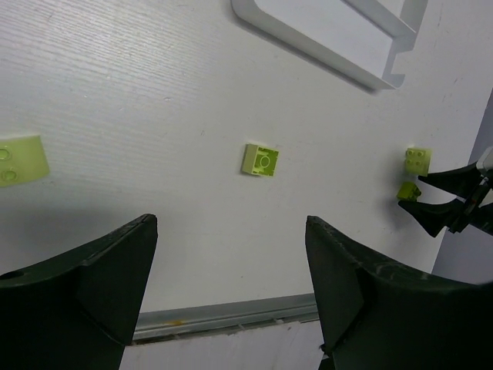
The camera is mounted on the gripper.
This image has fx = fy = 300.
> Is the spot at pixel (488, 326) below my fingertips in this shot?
Yes.
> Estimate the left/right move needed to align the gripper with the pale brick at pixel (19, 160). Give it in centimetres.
Left 15.8 centimetres.
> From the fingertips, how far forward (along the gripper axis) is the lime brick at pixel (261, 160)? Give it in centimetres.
15.8 centimetres.
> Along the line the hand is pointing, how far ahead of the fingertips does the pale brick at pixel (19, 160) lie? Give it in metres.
0.072 metres.
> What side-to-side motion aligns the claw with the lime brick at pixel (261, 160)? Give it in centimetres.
Right 2.8 centimetres.
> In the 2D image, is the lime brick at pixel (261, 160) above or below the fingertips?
Above.
